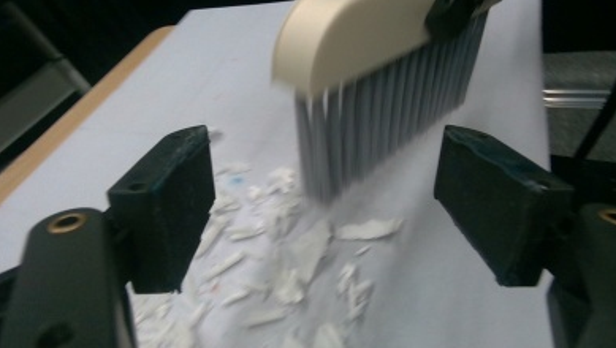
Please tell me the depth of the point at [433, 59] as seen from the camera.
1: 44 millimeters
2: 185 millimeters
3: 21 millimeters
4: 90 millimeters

2: 185 millimeters

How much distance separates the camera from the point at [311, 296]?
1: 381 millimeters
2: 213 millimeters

2: 213 millimeters

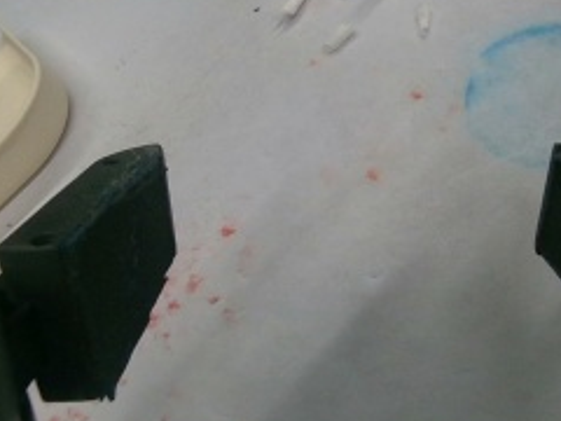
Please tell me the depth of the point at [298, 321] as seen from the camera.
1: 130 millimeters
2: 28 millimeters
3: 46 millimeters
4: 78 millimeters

1: 130 millimeters

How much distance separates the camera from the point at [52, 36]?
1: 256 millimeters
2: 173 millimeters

1: 256 millimeters

